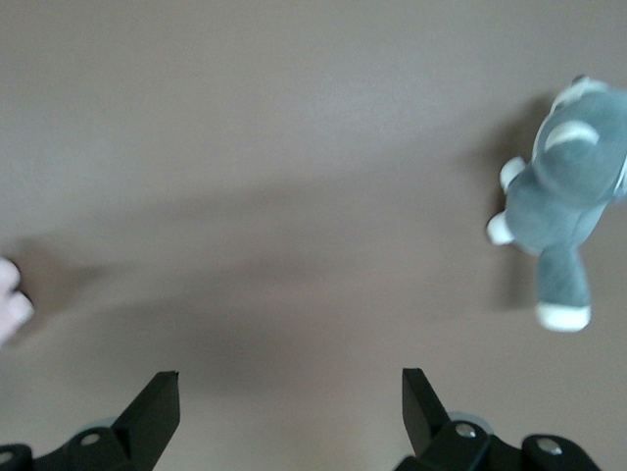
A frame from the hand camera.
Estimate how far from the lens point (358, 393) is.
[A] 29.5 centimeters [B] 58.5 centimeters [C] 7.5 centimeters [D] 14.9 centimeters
B
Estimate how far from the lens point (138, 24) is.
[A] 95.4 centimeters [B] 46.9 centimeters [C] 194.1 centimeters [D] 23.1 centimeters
B
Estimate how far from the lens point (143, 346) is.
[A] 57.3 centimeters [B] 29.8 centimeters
A
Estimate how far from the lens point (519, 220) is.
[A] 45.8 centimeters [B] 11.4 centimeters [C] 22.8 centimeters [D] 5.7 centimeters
A
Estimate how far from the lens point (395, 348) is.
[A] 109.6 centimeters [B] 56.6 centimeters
B
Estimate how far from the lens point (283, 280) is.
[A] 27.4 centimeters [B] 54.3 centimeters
B
